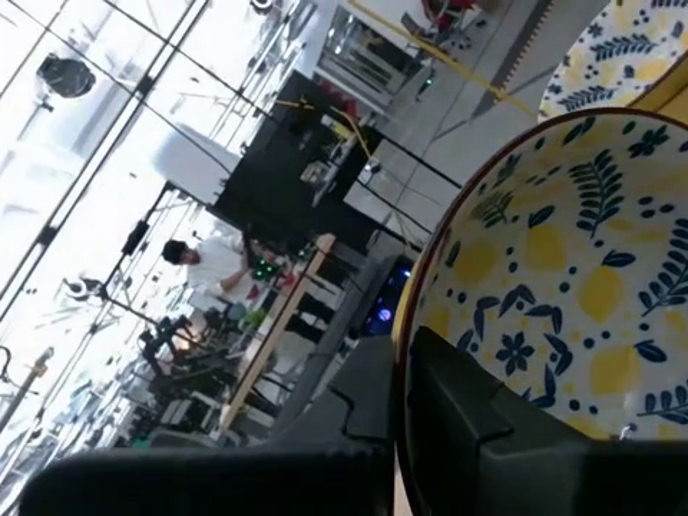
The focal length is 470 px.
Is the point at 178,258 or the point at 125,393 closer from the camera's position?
the point at 178,258

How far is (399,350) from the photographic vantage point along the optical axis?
92 millimetres

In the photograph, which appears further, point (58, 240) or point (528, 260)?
point (58, 240)

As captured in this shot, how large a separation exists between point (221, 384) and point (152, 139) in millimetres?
2069

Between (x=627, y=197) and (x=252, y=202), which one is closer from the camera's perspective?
(x=627, y=197)

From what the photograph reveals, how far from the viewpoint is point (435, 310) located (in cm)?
13.9

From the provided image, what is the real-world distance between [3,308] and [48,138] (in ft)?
4.743

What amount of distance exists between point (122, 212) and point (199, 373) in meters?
1.641

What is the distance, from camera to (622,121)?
12.7 centimetres

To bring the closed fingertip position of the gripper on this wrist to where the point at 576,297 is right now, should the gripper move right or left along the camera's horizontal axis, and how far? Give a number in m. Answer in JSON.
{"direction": "right", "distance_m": 0.068}

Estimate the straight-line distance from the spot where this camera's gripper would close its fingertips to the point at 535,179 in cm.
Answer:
6.8

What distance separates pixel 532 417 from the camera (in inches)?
2.48

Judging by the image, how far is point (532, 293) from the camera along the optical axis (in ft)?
0.508

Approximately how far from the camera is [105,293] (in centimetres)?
392.5

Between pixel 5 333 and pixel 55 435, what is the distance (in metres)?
0.996

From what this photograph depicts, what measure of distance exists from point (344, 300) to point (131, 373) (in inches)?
99.11

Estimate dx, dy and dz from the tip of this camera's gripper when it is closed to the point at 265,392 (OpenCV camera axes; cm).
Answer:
(-54.2, 89.1, 304.4)

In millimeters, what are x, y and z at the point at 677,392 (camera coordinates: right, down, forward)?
(109, 44, 149)

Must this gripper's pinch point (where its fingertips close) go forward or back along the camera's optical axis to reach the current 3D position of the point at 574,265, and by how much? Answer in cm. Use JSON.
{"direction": "forward", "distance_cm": 4.5}

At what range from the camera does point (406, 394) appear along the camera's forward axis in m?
0.092

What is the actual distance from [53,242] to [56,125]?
938 mm

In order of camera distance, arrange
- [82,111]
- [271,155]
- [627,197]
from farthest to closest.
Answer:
[82,111] > [271,155] > [627,197]

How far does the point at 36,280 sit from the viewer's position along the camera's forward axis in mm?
3835

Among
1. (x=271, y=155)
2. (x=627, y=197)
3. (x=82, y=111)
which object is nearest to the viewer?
(x=627, y=197)

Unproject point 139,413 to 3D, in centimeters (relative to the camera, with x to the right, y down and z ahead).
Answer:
(-180.7, 137.6, 409.6)

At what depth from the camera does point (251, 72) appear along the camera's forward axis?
150.91 inches

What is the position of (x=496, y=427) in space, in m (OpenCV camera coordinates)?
(0.020, 0.022, 0.061)
